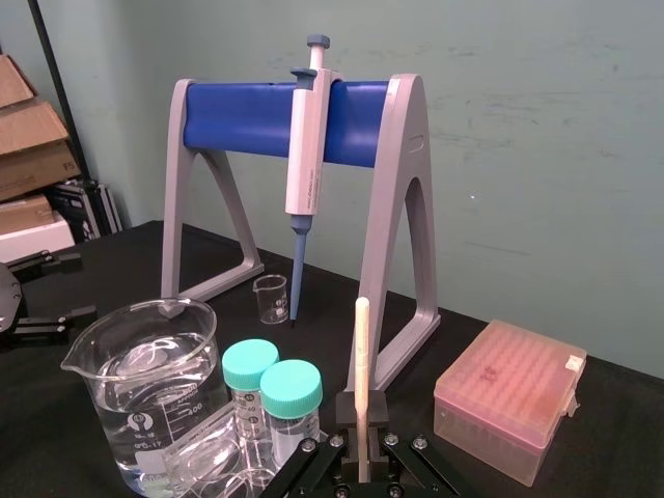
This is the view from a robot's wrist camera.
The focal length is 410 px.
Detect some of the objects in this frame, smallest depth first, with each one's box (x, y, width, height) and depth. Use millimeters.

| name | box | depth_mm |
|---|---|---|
| vial with teal cap | [260, 360, 63, 107] | 219 |
| vial with teal cap | [222, 339, 57, 100] | 242 |
| small glass beaker | [61, 299, 165, 199] | 247 |
| pink pipette tip box | [434, 321, 152, 166] | 300 |
| pipette | [285, 34, 53, 292] | 326 |
| blue gray pipette stand | [162, 74, 278, 316] | 327 |
| small glass beaker | [253, 274, 35, 51] | 475 |
| cardboard box | [0, 195, 54, 39] | 1495 |
| cardboard box | [0, 213, 74, 49] | 1519 |
| cardboard box | [0, 100, 80, 101] | 1524 |

